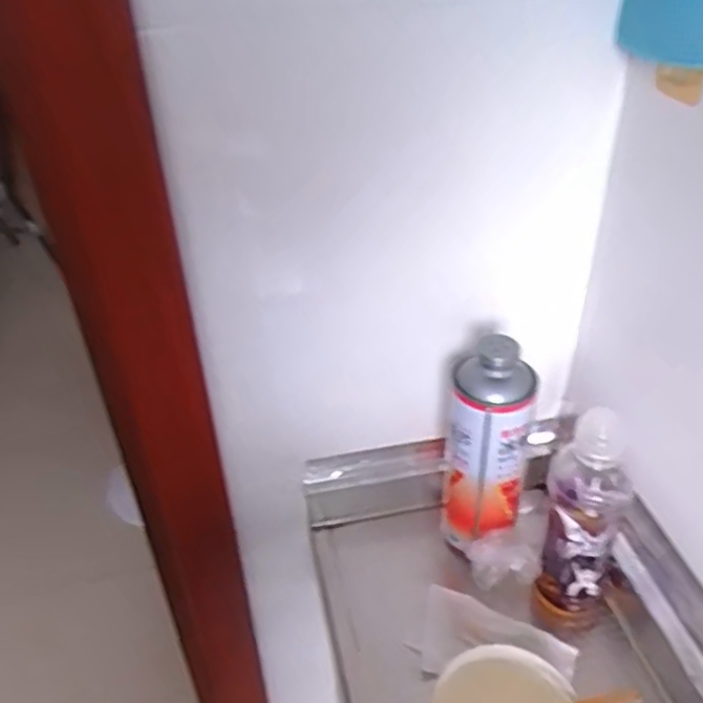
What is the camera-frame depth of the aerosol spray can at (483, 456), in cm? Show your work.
Edge pixels: (483, 336), (465, 552)
Real size across the line of sight ≈ 21.2 cm
Apparent size = √((483 − 465)² + (552 − 336)²) = 217 px
Focal length ≈ 700 px
Distance = focal length × real size / apparent size = 700 × 21.2 / 217 = 68.4 cm
